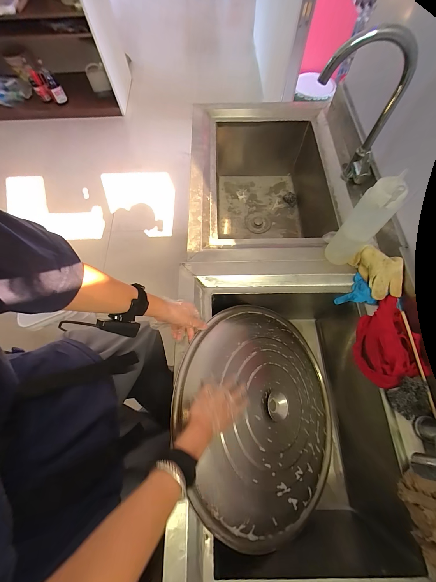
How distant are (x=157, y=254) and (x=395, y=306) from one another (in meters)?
1.329

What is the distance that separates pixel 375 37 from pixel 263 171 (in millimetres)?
633

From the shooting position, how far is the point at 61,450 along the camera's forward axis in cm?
31.2

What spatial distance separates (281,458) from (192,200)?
2.353 ft

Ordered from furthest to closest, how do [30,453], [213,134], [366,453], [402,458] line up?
[213,134], [366,453], [402,458], [30,453]

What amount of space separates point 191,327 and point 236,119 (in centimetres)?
83.5

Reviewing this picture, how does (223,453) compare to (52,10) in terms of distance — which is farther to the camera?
(52,10)

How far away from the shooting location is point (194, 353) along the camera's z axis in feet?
1.706

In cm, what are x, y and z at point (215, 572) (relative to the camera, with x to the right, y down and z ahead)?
(-0.4, 49.3, 41.0)

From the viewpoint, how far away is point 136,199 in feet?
5.537

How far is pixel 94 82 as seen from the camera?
198.7 centimetres

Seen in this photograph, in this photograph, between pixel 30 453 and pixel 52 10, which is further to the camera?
pixel 52 10

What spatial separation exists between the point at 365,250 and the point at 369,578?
0.633m

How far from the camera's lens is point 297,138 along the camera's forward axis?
94.8cm

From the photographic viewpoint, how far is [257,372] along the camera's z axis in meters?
0.577

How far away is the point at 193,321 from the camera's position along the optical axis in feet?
1.731

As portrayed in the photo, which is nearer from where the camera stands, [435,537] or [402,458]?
[435,537]

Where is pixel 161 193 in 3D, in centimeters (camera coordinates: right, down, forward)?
(-41.1, -71.2, 171.4)

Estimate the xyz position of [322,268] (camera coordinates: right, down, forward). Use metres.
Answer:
(0.279, -0.060, 0.625)

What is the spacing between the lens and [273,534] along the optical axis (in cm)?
48.5

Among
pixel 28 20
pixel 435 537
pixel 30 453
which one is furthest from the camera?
pixel 28 20

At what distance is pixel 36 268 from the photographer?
25.1 cm

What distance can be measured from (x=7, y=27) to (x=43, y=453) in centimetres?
264.4
